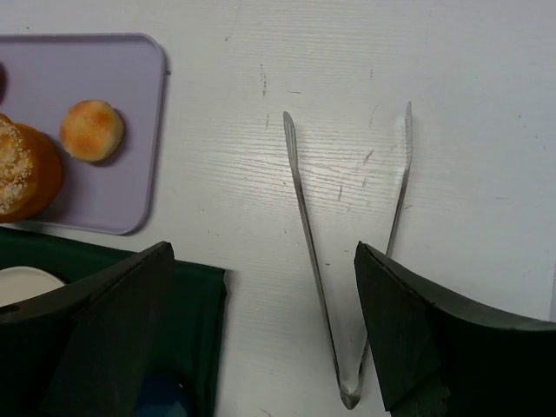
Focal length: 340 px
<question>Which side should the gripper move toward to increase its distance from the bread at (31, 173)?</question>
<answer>Right</answer>
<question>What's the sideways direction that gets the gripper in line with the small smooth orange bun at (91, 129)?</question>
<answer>Left</answer>
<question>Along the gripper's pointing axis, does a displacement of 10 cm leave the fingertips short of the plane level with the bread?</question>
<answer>Yes</answer>
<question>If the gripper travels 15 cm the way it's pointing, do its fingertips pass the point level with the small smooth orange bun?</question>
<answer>No</answer>
